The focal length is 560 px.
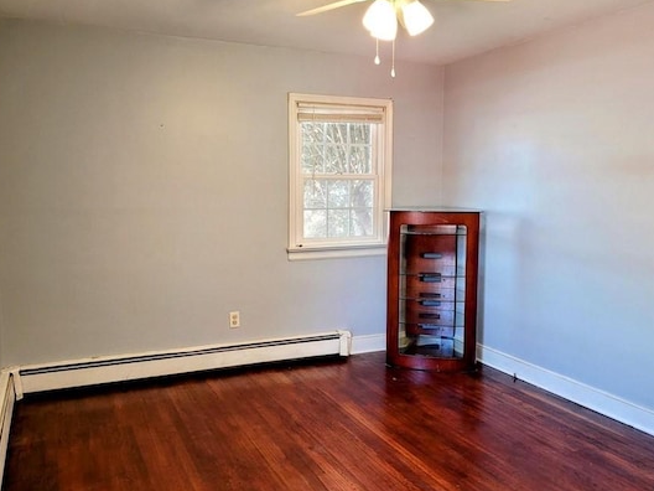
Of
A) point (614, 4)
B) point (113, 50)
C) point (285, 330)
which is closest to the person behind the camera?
point (614, 4)

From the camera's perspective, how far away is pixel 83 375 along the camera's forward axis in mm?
3523

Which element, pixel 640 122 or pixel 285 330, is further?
pixel 285 330

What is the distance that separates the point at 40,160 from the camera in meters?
3.36

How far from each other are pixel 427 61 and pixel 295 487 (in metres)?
3.22

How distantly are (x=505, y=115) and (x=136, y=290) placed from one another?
8.95 ft

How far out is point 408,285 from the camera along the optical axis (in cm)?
418

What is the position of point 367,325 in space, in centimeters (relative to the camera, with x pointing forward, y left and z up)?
(439, -31, -63)

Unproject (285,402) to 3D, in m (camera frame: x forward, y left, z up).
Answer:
(3.34, 0.25, -0.94)

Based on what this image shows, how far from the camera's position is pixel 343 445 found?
2778 millimetres

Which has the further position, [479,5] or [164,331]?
[164,331]

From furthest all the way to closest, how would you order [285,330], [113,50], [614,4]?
[285,330] > [113,50] > [614,4]

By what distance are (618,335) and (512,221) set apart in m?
1.04

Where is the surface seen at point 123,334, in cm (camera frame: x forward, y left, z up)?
(364, 132, -57)

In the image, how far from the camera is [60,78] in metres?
3.38

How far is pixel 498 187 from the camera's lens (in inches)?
155

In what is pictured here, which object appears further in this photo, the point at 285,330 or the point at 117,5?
the point at 285,330

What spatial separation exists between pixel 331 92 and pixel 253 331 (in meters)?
1.81

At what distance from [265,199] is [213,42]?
3.54 ft

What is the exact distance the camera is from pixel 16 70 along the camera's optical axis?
10.7 feet

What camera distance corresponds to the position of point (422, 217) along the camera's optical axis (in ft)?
12.7

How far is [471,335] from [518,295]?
1.38ft

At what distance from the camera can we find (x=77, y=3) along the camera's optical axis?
9.74ft
